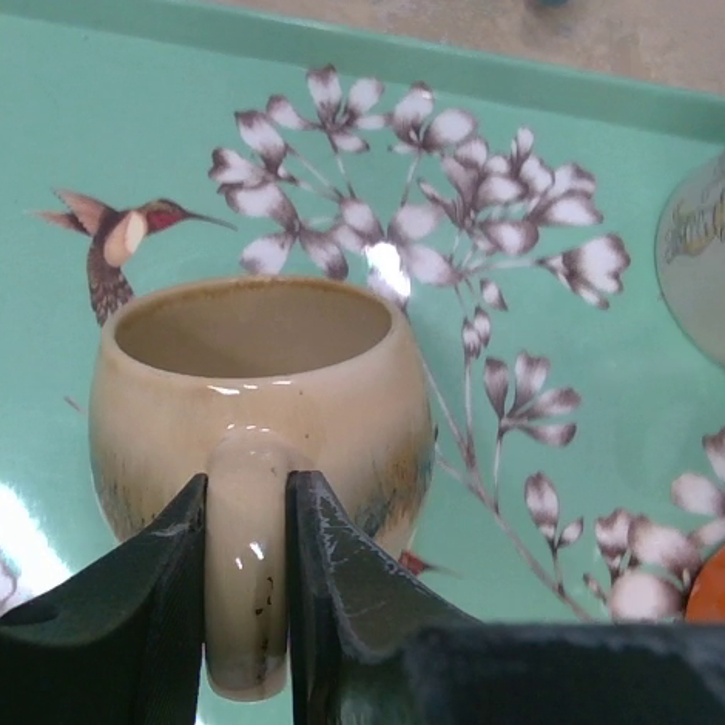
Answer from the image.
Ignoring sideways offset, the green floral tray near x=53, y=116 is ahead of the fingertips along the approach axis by 18.8 cm.
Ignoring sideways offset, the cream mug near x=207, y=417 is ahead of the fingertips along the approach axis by 1.0 cm.
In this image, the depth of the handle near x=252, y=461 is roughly 13.1 cm.
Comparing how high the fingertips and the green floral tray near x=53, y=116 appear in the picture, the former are lower.
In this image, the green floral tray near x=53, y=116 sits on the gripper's left.
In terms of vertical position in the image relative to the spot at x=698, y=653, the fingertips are further up.
